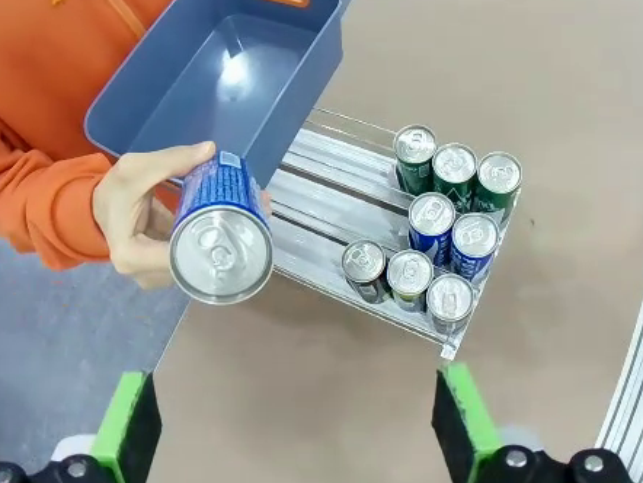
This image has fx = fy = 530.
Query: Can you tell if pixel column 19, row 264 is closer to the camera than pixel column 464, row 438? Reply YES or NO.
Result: NO
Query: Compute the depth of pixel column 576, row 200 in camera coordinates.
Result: It's roughly 68.0cm from the lens.
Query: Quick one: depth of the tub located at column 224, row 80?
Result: Looks like 61.3cm.
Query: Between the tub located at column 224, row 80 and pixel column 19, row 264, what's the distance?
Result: Somewhere around 176.8cm.
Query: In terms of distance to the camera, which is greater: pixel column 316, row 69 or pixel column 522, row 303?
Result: Pixel column 522, row 303, I'd say.
